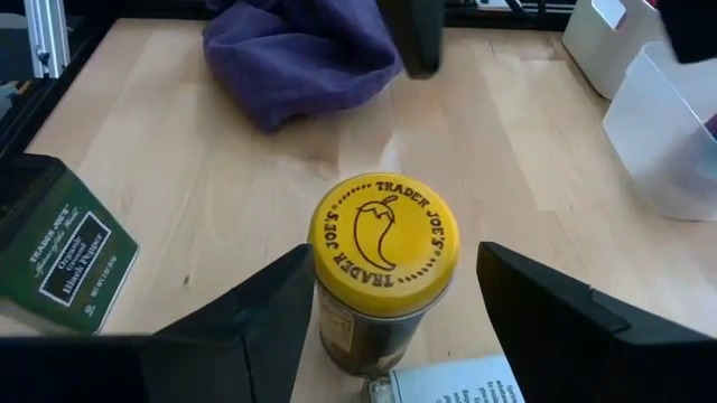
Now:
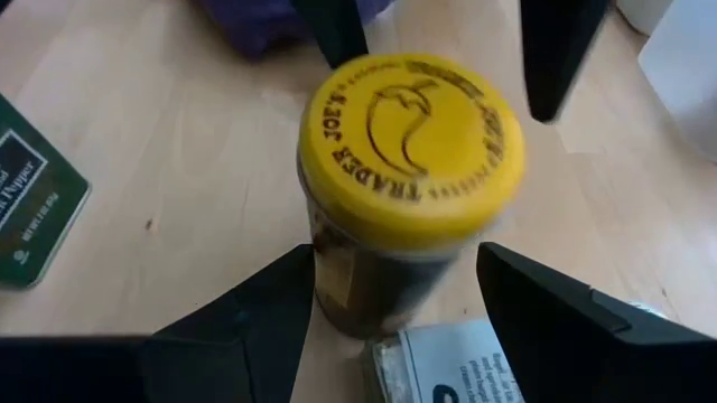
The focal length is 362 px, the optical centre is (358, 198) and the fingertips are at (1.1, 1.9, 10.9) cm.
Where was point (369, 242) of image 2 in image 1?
[362, 313]
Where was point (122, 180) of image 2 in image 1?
[164, 241]
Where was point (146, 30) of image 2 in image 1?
[181, 106]
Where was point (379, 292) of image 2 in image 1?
[371, 343]
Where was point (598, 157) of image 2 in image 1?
[565, 214]
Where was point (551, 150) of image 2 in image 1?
[525, 208]
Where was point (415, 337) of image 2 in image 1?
[402, 375]
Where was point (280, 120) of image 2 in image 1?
[293, 186]
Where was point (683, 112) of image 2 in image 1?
[640, 171]
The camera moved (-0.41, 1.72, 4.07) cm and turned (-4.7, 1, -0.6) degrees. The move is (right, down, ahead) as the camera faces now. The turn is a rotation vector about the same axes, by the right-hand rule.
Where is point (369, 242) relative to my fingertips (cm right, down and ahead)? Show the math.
In image 1: (362, 313)
Lens distortion: small
Corrected for the turn = (362, 313) rotated by (4.7, -1, 0.6) degrees = (355, 281)
Disparity in y = 281 - 242 = 39 px
Pixels from centre = 281 - 198 = 83 px
Depth = (focal length * move down - pixels from centre * move ahead) / disparity = (362 * 1.72 - 83 * 4.07) / 39 = (622.64 - 337.81) / 39 = 284.83 / 39 = 7.3 cm
Right of the camera = (x - centre x) * depth / focal length = (369 - 358) * 7.3 / 362 = 0.2 cm
Down from the camera = (y - centre y) * depth / focal length = (242 - 198) * 7.3 / 362 = 0.9 cm
From the fingertips = (right, down, depth) - fingertips = (0.2, 0.9, 7.3) - (1.1, 1.9, 10.9) = (-0.9, -1.0, -3.6) cm
Between the fingers? no
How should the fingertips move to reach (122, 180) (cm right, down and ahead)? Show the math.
In image 1: (164, 241)
Lens distortion: small
Corrected for the turn = (164, 241) rotated by (4.7, -1, 0.6) degrees = (157, 209)
Disparity in x = 157 - 122 = 35 px
Pixels from centre = 157 - 358 = -201 px
Depth = (focal length * move right - pixels from centre * move ahead) / disparity = (362 * (-0.41) - (-201) * 4.07) / 35 = (-148.42 - (-818.07)) / 35 = 669.65 / 35 = 19.1 cm
Right of the camera ~ -12.6 cm
Down from the camera ~ -0.9 cm
From the fingertips = (right, down, depth) - fingertips = (-12.6, -0.9, 19.1) - (1.1, 1.9, 10.9) = (-13.7, -2.8, 8.2) cm
Between the fingers? no
